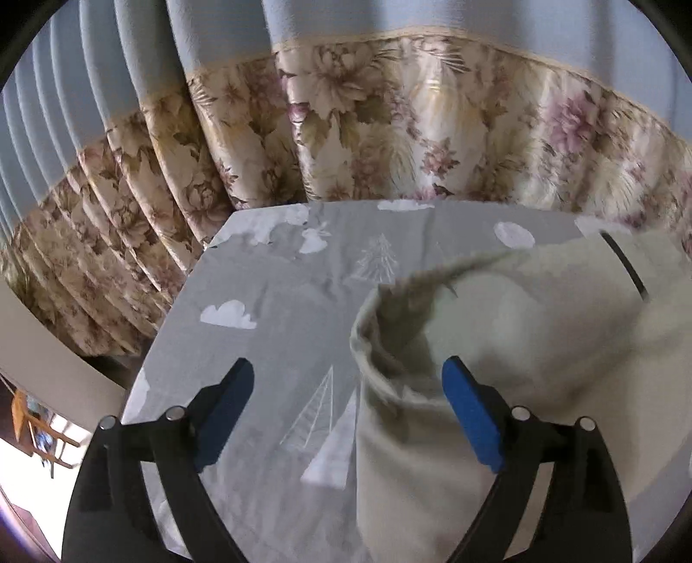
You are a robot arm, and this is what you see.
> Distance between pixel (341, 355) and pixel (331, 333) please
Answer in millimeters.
That's roughly 25mm.
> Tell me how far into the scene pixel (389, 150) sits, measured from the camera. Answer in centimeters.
About 43cm.
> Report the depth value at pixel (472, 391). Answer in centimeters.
About 8cm.
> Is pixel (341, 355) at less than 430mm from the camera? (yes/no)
Yes
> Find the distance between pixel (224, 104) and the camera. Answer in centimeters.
I'd estimate 30cm.
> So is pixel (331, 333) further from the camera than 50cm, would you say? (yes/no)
No
